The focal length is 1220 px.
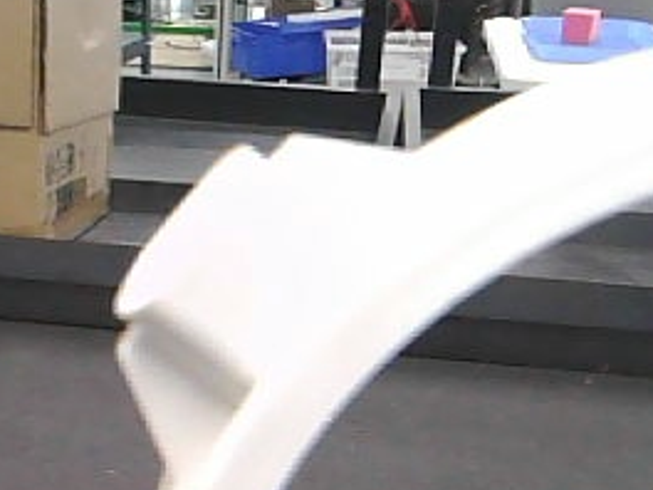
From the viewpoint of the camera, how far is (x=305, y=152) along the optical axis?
102mm

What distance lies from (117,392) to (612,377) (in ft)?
1.21

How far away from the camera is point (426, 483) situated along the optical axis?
0.80 meters

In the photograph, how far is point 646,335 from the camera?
954mm

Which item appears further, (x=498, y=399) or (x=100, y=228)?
(x=100, y=228)

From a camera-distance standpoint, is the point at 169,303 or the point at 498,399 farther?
the point at 498,399

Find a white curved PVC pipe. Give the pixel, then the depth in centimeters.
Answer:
(421,228), 8.6 centimeters

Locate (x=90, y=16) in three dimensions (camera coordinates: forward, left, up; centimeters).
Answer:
(104.5, 20.1, 19.6)

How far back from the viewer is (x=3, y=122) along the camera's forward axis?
3.122ft

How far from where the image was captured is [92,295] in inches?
38.24

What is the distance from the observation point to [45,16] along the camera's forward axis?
0.94 m

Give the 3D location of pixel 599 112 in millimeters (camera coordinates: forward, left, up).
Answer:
(91, -19, 9)

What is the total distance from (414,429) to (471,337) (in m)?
0.12

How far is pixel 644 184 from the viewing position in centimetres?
8.9

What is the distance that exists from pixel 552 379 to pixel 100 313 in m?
0.35

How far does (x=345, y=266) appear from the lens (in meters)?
0.09

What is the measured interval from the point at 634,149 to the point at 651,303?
0.88 metres

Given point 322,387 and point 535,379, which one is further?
point 535,379
